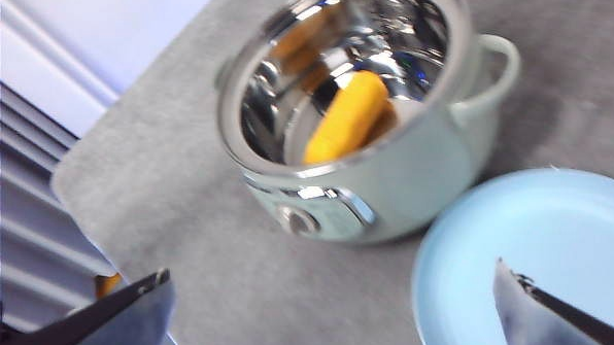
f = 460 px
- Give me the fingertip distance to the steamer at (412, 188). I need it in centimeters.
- 24.2 cm from the fingertips.
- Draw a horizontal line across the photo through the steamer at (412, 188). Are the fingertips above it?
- No.
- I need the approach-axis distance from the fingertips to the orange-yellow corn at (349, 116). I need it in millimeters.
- 310 mm or so.
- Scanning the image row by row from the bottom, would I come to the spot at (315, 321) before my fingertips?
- Yes.
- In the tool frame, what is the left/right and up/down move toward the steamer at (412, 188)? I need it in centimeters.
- You'd move 6.0 cm to the right and 5.8 cm down.
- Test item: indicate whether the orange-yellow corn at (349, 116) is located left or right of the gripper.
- Pretty sure it's right.
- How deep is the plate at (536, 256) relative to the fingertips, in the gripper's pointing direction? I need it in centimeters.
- Close to 21.2 cm.
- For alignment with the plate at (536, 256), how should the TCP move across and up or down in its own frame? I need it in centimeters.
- To center the plate at (536, 256) on the tool axis, the gripper moves 15.8 cm to the right and 11.0 cm down.
